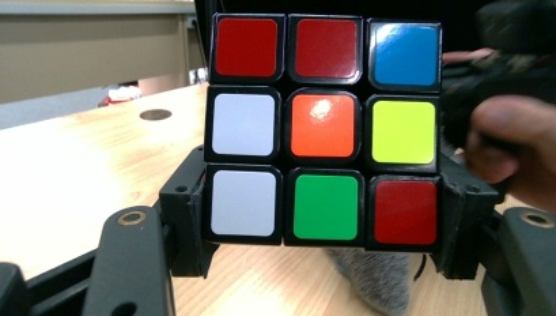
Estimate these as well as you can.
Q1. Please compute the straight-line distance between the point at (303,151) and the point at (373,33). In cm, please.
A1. approx. 3.7 cm

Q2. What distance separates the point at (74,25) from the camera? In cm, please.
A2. approx. 134.8 cm

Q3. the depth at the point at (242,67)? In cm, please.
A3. approx. 8.0 cm

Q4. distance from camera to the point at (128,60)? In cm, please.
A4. approx. 160.7 cm

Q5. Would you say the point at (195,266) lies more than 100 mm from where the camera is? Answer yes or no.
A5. no

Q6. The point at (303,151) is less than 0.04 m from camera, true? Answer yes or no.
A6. no

